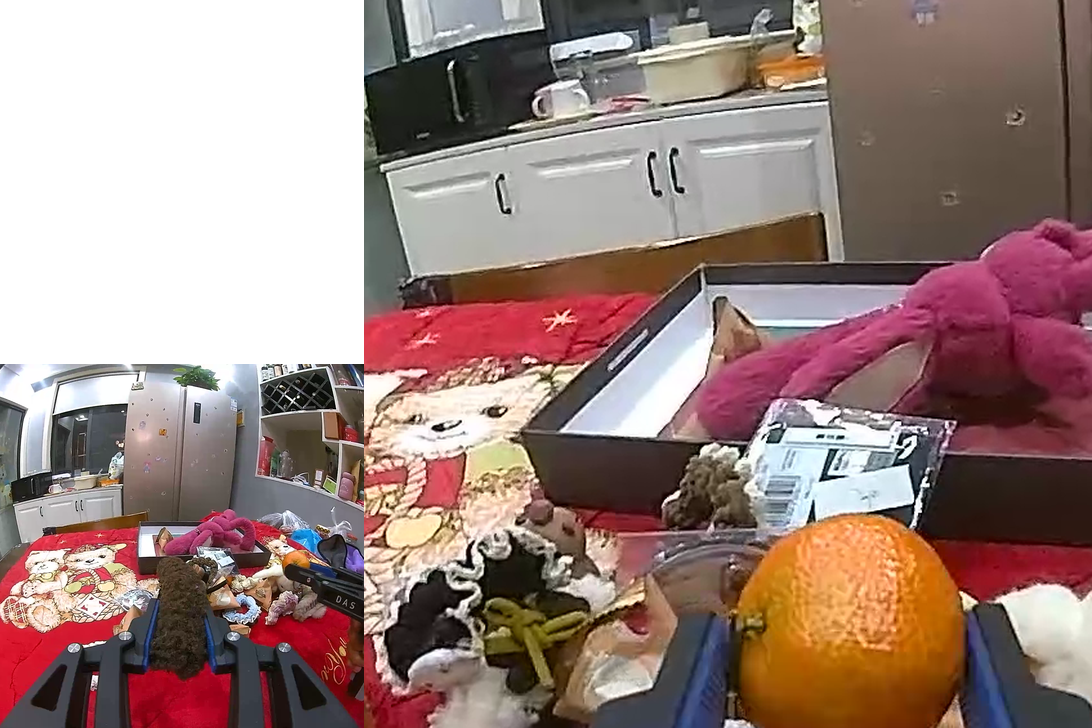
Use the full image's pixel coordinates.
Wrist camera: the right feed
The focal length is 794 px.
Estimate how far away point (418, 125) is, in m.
1.791
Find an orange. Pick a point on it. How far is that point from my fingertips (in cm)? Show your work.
Where the fingertips would meet: pixel (852, 639), depth ≈ 12.9 cm
Orange: pixel (848, 639), depth ≈ 10.4 cm
Forward = object depth - fingertip depth = 10.4 - 12.9 = -2.5 cm
Right of the fingertips ≈ -0.1 cm
Down from the fingertips ≈ -0.7 cm
Total distance = √(forward² + right² + down²) = √((-2.5)² + (-0.1)² + (-0.7)²) = 2.6 cm
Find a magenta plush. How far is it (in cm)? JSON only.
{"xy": [993, 333], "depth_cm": 34.2}
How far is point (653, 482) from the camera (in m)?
0.330
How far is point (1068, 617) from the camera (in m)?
0.178
